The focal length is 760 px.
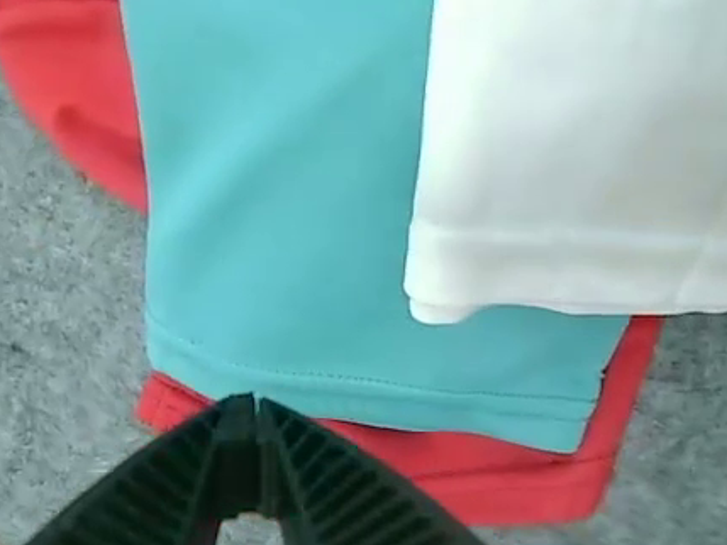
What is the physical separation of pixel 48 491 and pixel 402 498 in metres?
0.217

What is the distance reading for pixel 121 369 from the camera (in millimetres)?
262

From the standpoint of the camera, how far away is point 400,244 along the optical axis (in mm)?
188

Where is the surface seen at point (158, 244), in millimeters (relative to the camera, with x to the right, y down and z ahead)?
(-58, -8, 214)

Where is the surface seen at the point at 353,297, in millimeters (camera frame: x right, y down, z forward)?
(-3, 6, 200)

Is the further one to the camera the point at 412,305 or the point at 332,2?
the point at 412,305

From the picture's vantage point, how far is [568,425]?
0.752 feet

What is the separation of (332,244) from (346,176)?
0.063 feet

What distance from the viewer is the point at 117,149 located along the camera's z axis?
0.760ft

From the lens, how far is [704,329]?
0.240 meters

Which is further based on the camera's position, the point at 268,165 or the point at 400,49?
the point at 268,165

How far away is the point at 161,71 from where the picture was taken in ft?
0.606

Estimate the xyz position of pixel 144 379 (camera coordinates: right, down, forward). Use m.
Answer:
(-0.076, 0.038, 0.262)

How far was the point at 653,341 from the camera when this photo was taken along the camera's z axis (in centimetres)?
23.3

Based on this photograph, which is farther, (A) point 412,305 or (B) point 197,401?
(B) point 197,401

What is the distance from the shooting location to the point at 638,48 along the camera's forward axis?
16.6 centimetres

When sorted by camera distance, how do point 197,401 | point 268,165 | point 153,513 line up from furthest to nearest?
point 197,401, point 268,165, point 153,513

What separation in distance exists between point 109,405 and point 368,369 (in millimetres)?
105

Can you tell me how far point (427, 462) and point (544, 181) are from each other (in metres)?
0.108

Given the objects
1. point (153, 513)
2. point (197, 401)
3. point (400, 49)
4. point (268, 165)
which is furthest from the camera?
point (197, 401)

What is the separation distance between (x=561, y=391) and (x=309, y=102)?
0.111 meters

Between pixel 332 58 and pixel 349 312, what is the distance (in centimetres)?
6.7

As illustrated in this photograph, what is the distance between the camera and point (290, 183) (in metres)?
0.186
